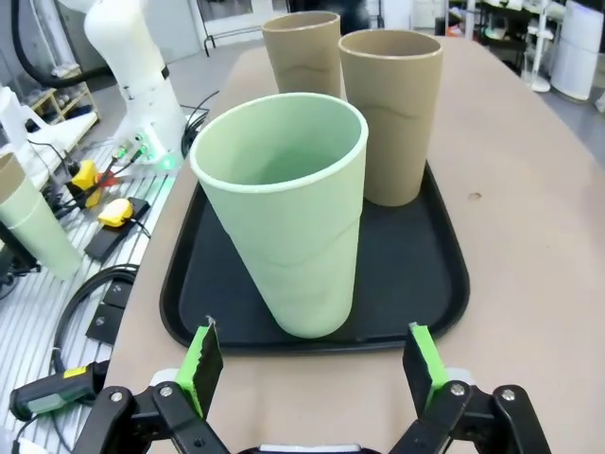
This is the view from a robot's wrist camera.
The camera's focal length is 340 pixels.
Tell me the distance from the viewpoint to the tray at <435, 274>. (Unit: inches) 10.9
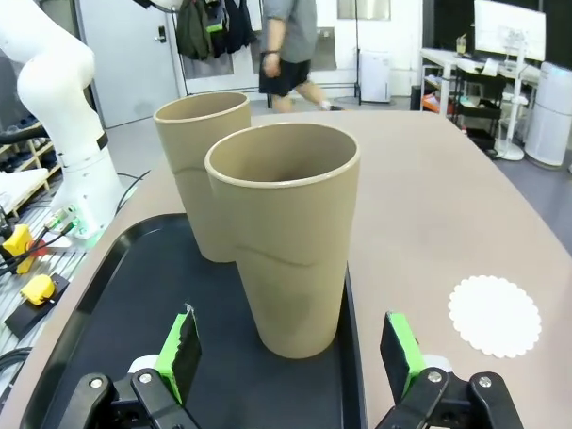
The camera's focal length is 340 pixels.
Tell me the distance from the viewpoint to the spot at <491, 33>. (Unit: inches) 79.8
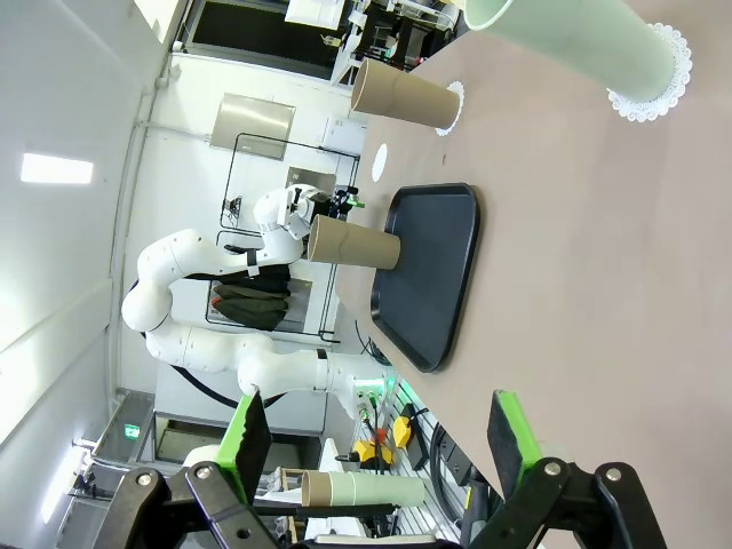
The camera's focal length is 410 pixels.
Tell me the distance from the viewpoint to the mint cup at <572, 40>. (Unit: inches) 8.4
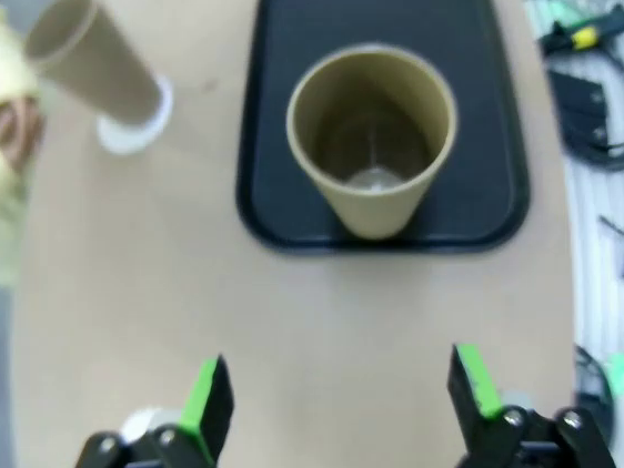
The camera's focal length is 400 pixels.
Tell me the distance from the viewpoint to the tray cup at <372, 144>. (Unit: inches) 12.8
